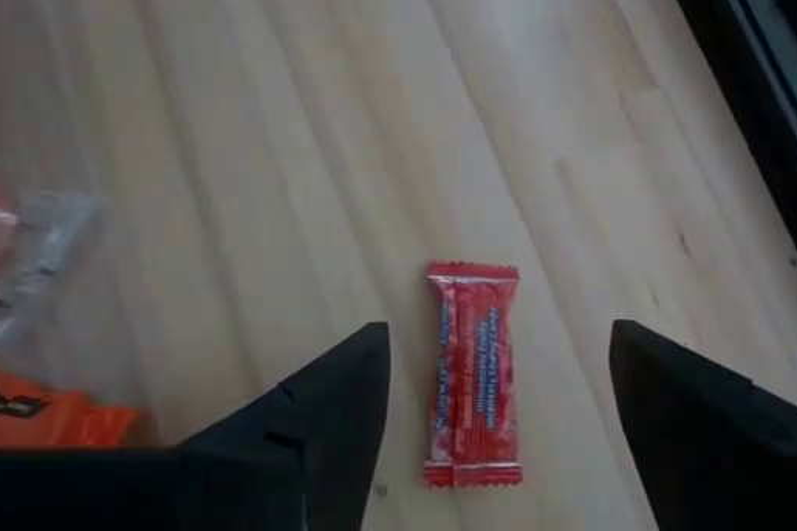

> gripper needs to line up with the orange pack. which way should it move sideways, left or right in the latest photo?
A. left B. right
A
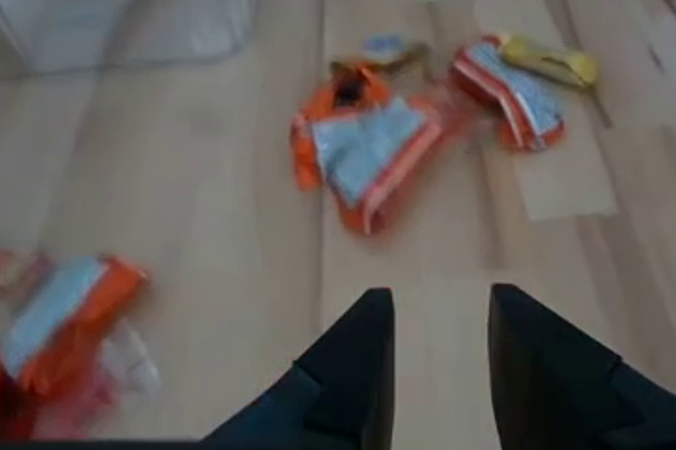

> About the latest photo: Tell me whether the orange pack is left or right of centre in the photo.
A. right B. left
B
